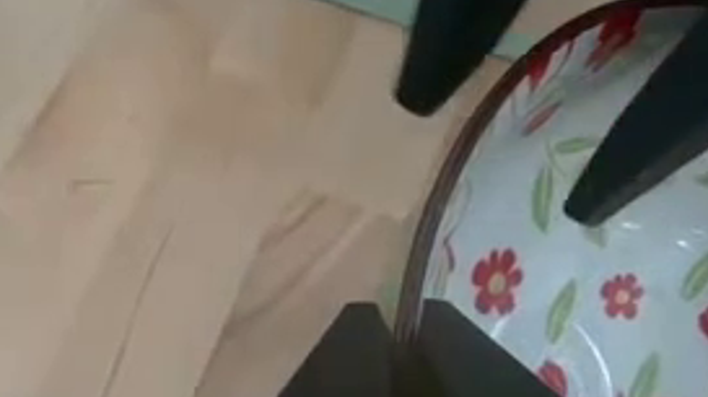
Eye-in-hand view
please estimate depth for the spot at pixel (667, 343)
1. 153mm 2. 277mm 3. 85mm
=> 1.
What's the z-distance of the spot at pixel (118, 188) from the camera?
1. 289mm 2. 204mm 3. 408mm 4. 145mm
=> 1.
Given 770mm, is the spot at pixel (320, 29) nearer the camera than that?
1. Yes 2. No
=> 1.
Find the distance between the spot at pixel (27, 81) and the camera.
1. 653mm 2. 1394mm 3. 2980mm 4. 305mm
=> 4.
